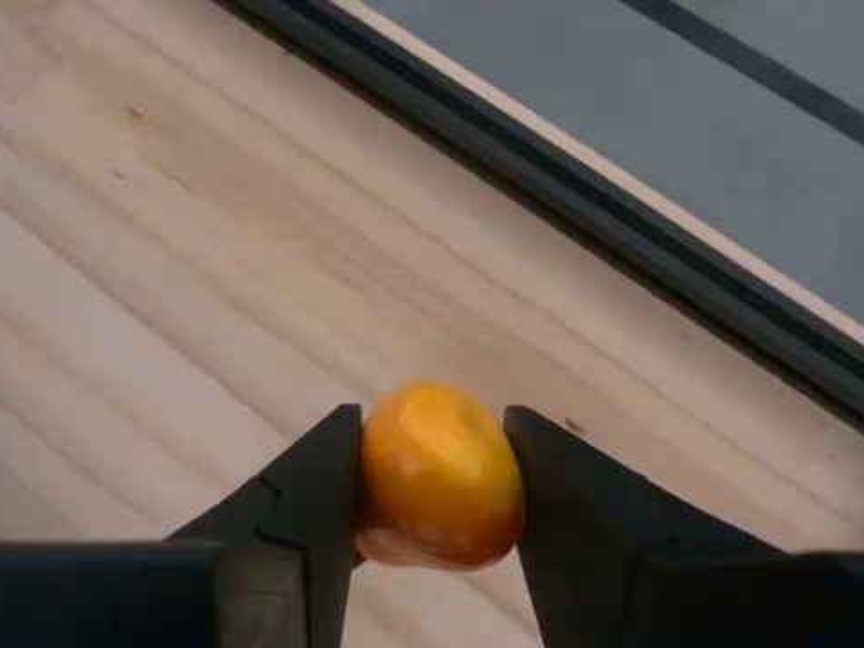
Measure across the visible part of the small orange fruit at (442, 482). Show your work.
True span ≈ 2.8 cm
Endpoints: (437, 568), (448, 386)
Span in pixels = √((448 − 437)² + (568 − 386)²) = 182 px
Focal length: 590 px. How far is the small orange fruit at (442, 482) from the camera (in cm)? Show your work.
Depth = focal length × true span ÷ span in pixels = 590 × 2.8 ÷ 182 = 9.1 cm
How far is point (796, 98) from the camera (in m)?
1.228
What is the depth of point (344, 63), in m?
0.249
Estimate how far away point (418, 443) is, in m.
0.089
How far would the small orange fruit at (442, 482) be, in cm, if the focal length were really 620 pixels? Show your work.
Depth = focal length × true span ÷ span in pixels = 620 × 2.8 ÷ 182 = 9.5 cm
